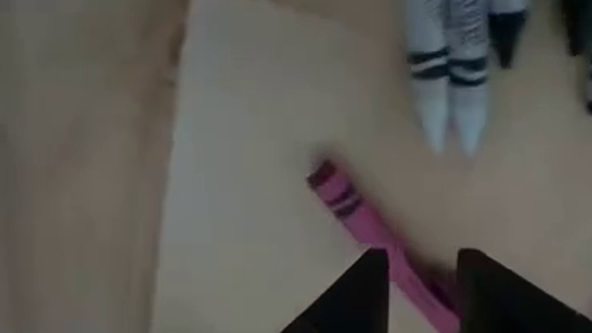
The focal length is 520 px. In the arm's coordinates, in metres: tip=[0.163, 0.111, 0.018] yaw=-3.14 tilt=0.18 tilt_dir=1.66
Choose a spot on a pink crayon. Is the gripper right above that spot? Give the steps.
Pink crayon: pixel (333, 188)
Spot straight below the gripper: (414, 180)
Error right in the picture ≈ -0.021 m
Error up in the picture ≈ 0.000 m
Picture right, in the arm's axes = (cos(yaw), sin(yaw)) = (cos(-3.14), sin(-3.14)) = (-1.000, -0.002)
Picture up, in the arm's axes = (-sin(yaw), cos(yaw)) = (0.002, -1.000)
Move = error right × picture right + error up × picture up = -0.021 × (-1.000, -0.002) + 0.000 × (0.002, -1.000) = (0.021, 0.000) m
New position = tip + move = (0.163, 0.111) + (0.021, 0.000) = (0.184, 0.111) m
Length of the move = √(0.021² + 0.000²) = 0.021 m
Lined up (within 0.02 m)? 0.021 ≥ 0.02, so no
